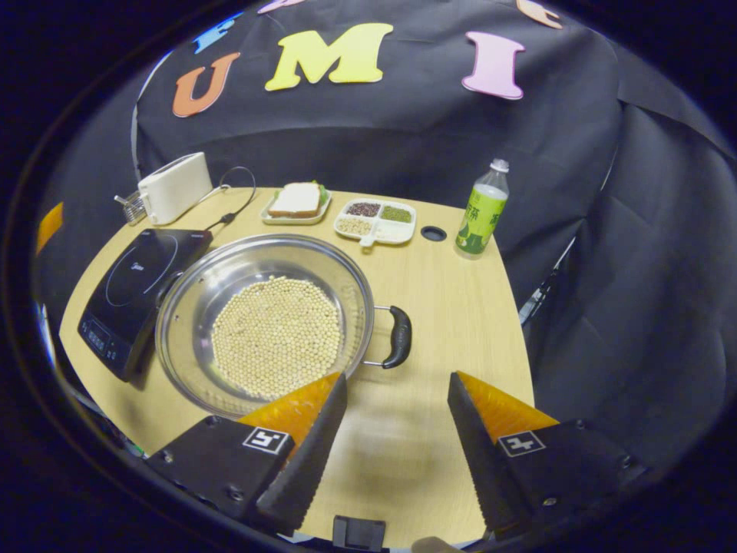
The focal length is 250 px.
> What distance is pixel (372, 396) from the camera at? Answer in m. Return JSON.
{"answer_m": 0.251}
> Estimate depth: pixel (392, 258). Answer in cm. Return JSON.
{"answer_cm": 43.9}
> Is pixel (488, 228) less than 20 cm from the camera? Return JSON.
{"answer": false}
